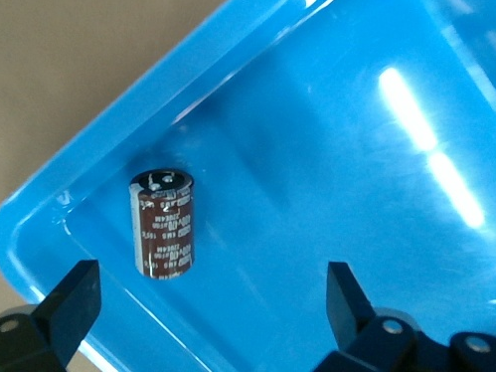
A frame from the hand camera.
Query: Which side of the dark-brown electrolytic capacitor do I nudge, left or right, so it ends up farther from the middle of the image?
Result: Right.
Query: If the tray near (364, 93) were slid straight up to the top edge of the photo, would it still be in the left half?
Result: No.
